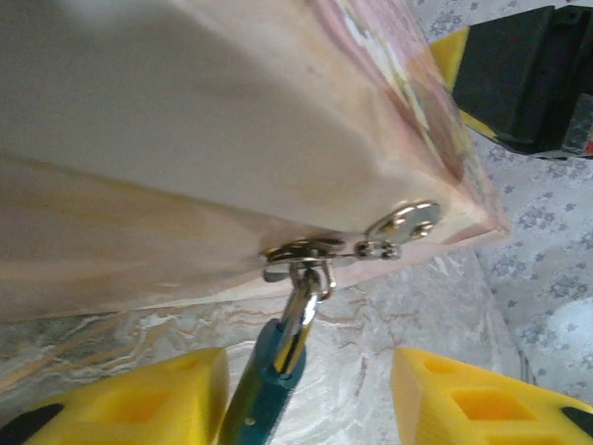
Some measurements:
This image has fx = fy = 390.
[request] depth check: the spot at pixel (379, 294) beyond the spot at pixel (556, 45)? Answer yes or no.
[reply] yes
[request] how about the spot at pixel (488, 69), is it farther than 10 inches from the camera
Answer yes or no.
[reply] no
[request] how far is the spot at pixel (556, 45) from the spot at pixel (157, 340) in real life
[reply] 7.3 inches
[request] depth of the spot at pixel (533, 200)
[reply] 22.7 inches
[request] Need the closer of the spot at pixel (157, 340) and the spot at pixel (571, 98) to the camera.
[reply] the spot at pixel (157, 340)
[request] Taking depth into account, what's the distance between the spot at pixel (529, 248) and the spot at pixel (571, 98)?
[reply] 19.5 inches
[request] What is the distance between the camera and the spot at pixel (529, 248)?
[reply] 23.0 inches
